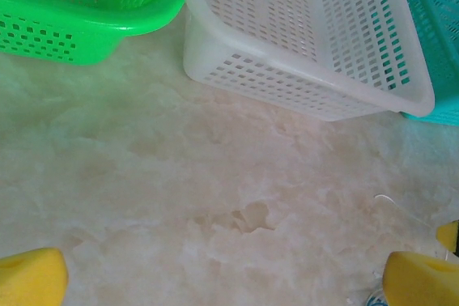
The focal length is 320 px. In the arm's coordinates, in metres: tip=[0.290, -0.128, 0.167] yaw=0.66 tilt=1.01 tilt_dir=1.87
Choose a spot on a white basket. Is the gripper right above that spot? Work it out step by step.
White basket: pixel (307, 33)
Spot straight below the gripper: (112, 287)
Gap right in the image ≈ 0.200 m
Gap up in the image ≈ 0.315 m
Image right, in the arm's axes = (cos(yaw), sin(yaw)) = (cos(0.66), sin(0.66)) = (0.790, 0.613)
Image up, in the arm's axes = (-sin(yaw), cos(yaw)) = (-0.613, 0.790)
Move = gap right × image right + gap up × image up = 0.200 × (0.790, 0.613) + 0.315 × (-0.613, 0.790) = (-0.035, 0.371) m
Goal = tip + move = (0.290, -0.128) + (-0.035, 0.371) = (0.255, 0.243) m
Distance to move = √((-0.035)² + 0.371²) = 0.373 m
Lined up (within 0.02 m)? 0.373 ≥ 0.02, so no
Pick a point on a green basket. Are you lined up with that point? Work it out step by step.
Green basket: pixel (64, 7)
Spot straight below the gripper: (112, 287)
Gap right in the image ≈ -0.065 m
Gap up in the image ≈ 0.128 m
Image right, in the arm's axes = (cos(yaw), sin(yaw)) = (cos(0.66), sin(0.66)) = (0.790, 0.613)
Image up, in the arm's axes = (-sin(yaw), cos(yaw)) = (-0.613, 0.790)
Move = gap right × image right + gap up × image up = -0.065 × (0.790, 0.613) + 0.128 × (-0.613, 0.790) = (-0.130, 0.061) m
Goal = tip + move = (0.290, -0.128) + (-0.130, 0.061) = (0.160, -0.067) m
Distance to move = √((-0.130)² + 0.061²) = 0.144 m
Lined up (within 0.02 m)? 0.144 ≥ 0.02, so no
